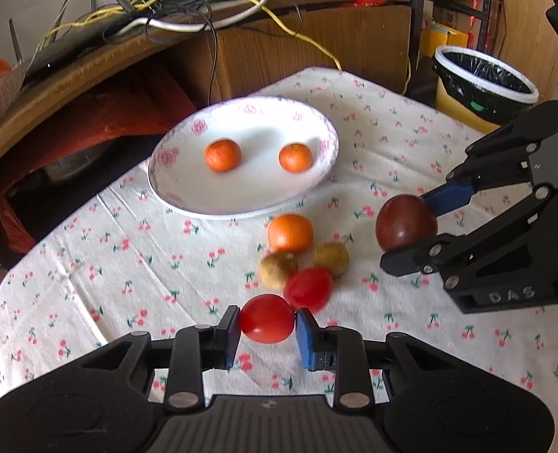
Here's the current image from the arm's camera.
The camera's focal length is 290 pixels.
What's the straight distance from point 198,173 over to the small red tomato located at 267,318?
18.9 centimeters.
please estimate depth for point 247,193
26.2 centimeters.
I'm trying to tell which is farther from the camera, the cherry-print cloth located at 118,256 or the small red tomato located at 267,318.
The cherry-print cloth.
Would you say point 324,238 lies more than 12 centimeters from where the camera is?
Yes.
